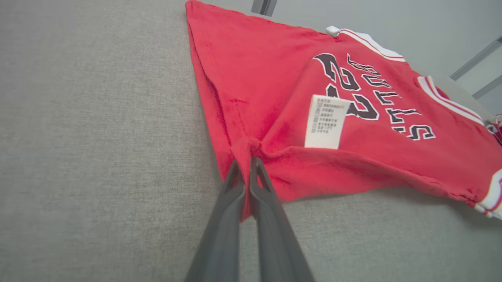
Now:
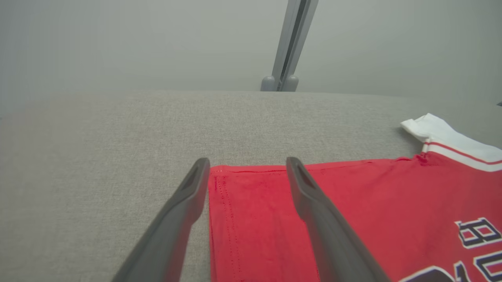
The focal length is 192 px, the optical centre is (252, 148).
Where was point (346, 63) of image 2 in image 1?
[318, 19]
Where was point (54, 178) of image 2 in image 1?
[47, 11]
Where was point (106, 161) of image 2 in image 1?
[97, 9]
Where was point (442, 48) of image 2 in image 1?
[399, 20]
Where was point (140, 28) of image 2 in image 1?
out of view
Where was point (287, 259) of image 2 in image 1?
[251, 80]
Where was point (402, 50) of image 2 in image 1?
[366, 15]
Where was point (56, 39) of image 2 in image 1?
out of view
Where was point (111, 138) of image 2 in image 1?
out of view
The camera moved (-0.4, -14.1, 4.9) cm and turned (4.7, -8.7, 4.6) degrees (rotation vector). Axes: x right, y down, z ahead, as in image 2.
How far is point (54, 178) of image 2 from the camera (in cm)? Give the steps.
Match in image 1: (47, 11)
Lens distortion: too large to triangulate
Depth by eye: about 17.6 cm
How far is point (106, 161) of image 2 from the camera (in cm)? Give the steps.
Match in image 1: (97, 9)
Lens distortion: too large to triangulate
Depth by eye: about 19.3 cm
